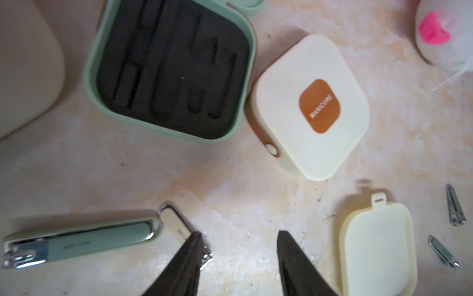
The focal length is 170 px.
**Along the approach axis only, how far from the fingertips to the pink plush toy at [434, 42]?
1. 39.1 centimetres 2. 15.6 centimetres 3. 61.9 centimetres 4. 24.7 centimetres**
2

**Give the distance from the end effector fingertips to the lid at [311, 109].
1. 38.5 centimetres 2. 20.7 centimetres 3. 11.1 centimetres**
3

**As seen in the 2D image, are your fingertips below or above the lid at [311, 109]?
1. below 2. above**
1

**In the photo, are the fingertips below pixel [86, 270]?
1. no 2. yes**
1

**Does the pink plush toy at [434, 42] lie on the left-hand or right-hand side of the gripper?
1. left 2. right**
2

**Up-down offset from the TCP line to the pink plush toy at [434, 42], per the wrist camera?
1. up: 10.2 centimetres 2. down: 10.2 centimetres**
1

